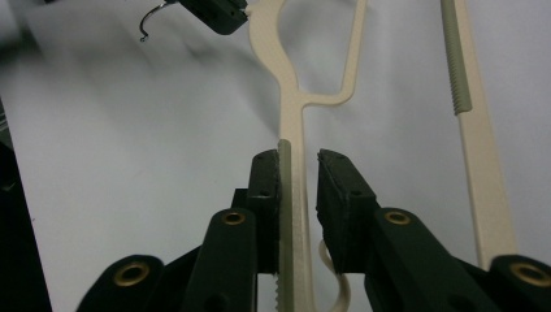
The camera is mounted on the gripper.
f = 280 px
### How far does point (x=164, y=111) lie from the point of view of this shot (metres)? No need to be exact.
0.20 metres from the camera.

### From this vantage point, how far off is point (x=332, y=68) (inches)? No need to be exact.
About 8 inches from the camera.

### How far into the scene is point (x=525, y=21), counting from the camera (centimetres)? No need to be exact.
19 centimetres.

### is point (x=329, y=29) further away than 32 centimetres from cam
no

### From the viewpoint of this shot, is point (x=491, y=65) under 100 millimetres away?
no

